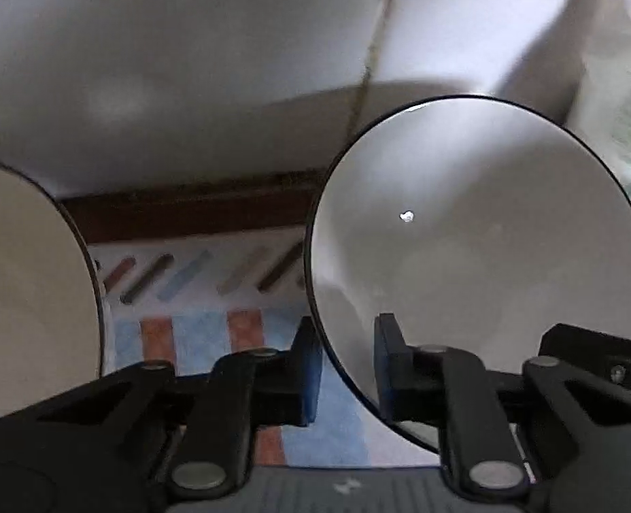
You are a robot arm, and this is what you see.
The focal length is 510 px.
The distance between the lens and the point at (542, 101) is 7 inches.
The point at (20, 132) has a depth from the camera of 6 inches.
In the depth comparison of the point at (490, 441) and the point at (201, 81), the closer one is the point at (490, 441).
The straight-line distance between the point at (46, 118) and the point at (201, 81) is 2 inches.
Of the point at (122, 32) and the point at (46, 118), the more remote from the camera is the point at (46, 118).
